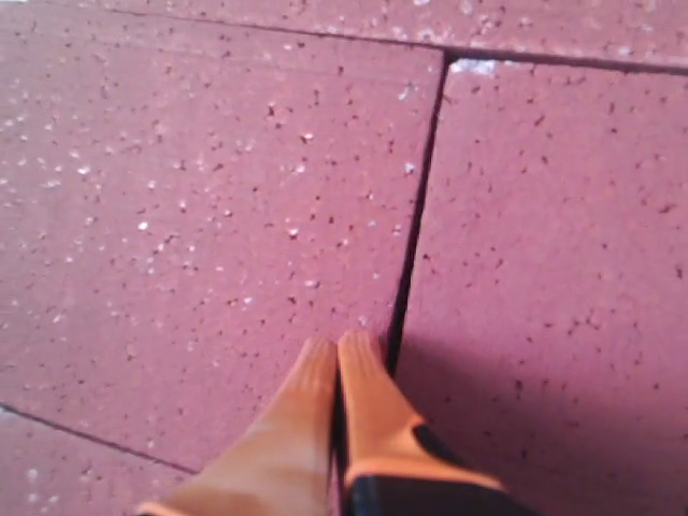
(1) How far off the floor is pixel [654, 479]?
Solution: 0.0 centimetres
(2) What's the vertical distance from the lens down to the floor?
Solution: 13.1 centimetres
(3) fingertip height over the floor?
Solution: 1.6 centimetres
